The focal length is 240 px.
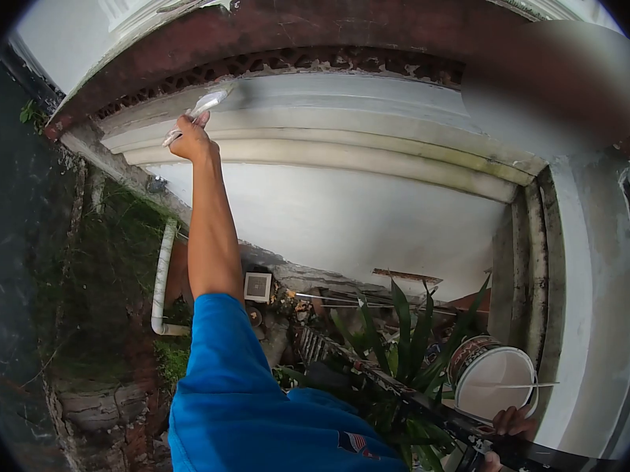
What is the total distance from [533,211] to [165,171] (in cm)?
154.8

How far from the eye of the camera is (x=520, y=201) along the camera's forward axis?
0.508m

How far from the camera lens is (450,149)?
0.481m

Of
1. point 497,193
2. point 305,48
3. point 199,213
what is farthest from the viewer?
point 497,193

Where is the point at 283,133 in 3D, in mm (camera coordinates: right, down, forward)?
(-87, -282, 618)

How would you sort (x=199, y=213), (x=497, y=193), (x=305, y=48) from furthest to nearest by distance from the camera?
(x=497, y=193), (x=305, y=48), (x=199, y=213)

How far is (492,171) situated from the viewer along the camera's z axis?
48.2 cm

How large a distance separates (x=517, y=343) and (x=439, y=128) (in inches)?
21.95

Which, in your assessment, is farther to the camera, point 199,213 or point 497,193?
point 497,193

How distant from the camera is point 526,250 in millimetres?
469

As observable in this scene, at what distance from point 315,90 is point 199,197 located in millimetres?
339

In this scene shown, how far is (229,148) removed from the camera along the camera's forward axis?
75.6 centimetres

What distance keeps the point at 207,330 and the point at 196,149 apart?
0.962 ft

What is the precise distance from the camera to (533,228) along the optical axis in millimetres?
416

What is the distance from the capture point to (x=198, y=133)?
1.177 ft

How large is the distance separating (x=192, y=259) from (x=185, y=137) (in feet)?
0.708

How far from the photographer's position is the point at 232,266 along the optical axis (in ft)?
1.161

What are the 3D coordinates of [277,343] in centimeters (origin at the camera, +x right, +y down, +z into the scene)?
(-47.2, 132.7, 277.0)

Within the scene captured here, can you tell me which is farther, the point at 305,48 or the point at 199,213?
the point at 305,48

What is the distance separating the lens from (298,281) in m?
2.732

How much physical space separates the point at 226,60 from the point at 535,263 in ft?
2.869

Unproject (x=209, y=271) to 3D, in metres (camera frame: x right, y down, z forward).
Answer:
(-0.155, 0.051, 0.327)

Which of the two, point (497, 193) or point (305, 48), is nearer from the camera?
point (305, 48)
